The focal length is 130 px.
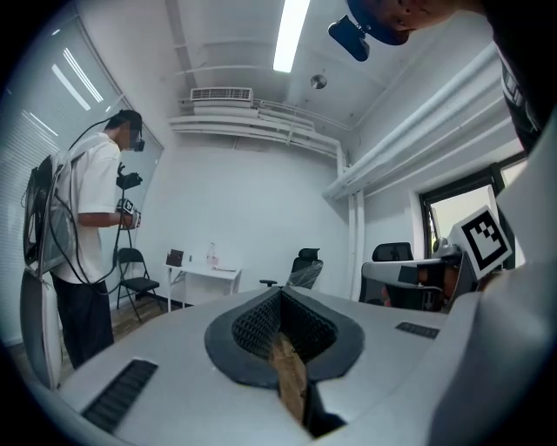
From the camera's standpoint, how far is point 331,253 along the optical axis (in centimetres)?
198.0

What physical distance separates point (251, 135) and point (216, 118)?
0.58 meters

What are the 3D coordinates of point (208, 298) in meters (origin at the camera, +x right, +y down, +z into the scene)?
(-0.976, 1.069, 1.565)

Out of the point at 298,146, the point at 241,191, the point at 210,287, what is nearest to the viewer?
the point at 210,287

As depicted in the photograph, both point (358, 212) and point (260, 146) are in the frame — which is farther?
point (260, 146)

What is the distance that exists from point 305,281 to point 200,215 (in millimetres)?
1699

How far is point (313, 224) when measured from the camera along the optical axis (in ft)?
6.63

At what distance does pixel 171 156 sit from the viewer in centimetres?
177.0

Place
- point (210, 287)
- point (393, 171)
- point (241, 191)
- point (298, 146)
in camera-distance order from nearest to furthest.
point (393, 171)
point (210, 287)
point (241, 191)
point (298, 146)

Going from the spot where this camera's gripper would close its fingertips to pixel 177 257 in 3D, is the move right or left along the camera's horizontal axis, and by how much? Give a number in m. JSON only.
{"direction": "left", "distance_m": 1.070}

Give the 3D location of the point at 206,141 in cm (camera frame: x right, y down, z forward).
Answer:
(-129.5, -146.0, 199.5)

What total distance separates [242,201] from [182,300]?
1.73 m

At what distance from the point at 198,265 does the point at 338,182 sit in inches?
83.01

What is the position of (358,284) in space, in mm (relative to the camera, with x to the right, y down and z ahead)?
(1025, 802, 1446)

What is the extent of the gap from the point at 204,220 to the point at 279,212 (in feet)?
3.65

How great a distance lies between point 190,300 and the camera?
150.9cm

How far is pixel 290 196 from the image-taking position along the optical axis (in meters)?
2.04

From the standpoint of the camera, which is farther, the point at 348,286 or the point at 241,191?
the point at 241,191

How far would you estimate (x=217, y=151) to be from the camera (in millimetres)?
1992

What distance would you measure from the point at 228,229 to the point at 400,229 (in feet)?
7.15

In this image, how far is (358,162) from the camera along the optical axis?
1297 mm

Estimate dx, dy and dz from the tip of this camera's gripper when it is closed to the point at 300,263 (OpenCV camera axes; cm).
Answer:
(29.8, 51.4, 162.6)

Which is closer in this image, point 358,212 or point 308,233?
point 358,212

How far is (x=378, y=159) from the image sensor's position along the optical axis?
1107 mm

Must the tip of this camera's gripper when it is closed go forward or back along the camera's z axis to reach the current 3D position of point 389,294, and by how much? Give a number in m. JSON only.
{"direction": "forward", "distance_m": 0.027}

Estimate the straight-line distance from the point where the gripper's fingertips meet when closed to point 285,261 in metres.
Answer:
1.82

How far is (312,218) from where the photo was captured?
203.7 cm
